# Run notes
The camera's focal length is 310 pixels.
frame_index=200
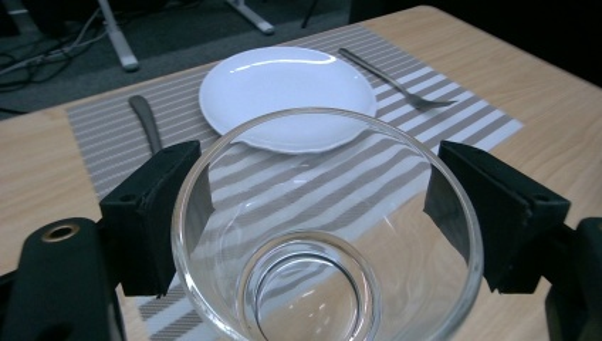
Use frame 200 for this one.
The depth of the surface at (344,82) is 39.0 centimetres.
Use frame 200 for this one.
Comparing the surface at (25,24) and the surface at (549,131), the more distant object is the surface at (25,24).
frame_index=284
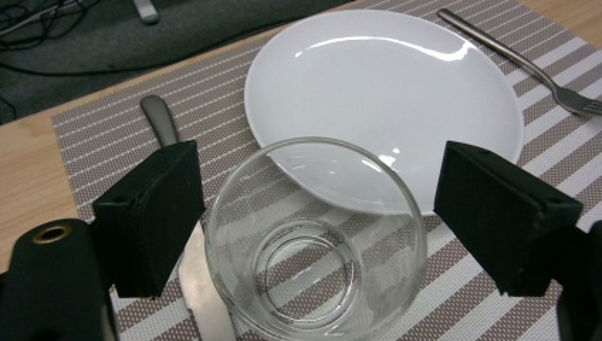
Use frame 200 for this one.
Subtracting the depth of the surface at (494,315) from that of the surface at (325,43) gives 24.2 centimetres.
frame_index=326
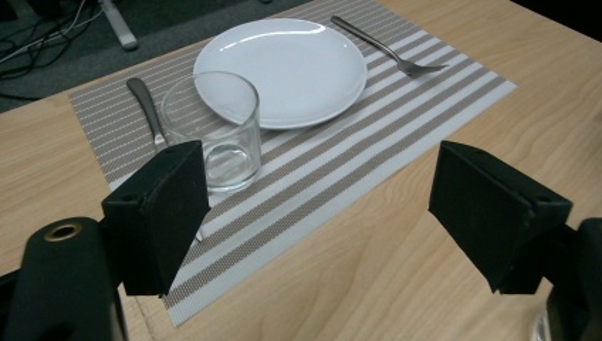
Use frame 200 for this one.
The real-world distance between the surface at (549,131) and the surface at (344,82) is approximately 26.1 centimetres.
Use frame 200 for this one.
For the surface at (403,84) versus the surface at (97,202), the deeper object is the surface at (403,84).
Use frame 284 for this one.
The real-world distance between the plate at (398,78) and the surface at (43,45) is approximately 155.2 centimetres.
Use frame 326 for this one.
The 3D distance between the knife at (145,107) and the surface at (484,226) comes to 34.8 centimetres.
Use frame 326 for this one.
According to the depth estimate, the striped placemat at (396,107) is 35.3 centimetres from the camera.
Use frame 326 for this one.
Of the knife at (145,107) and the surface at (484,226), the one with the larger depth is the knife at (145,107).
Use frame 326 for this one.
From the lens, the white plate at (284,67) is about 38.2 centimetres away.
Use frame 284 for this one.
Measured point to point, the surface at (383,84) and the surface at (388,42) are 5.2 centimetres apart.
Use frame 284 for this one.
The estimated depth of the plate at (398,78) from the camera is 25.4 centimetres.
